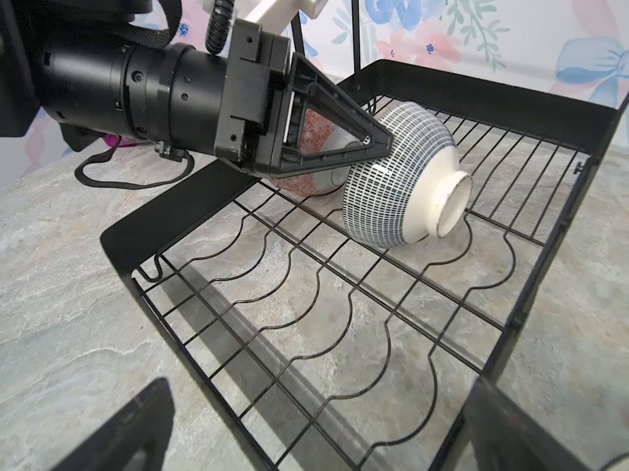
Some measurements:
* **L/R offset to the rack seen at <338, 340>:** right: 1.0 centimeters
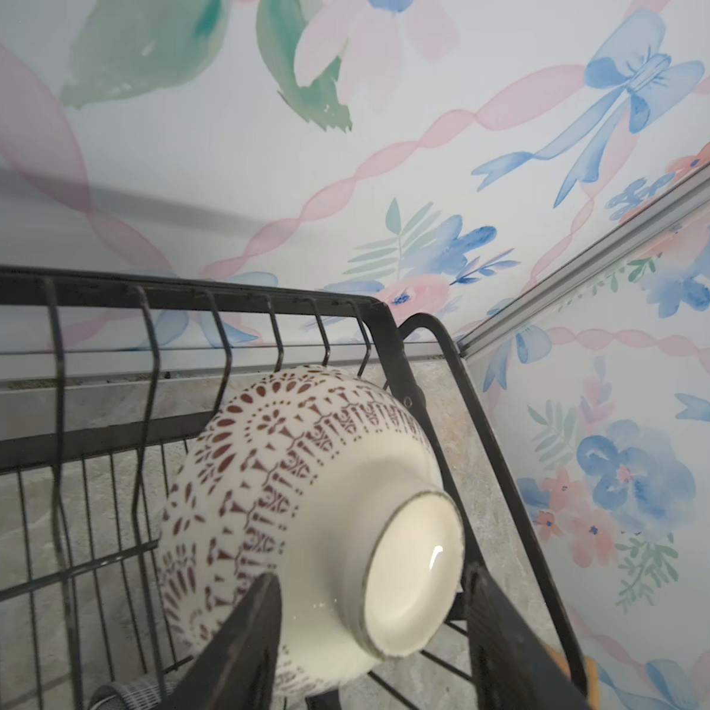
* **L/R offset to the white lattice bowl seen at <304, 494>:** left: 2.1 centimeters
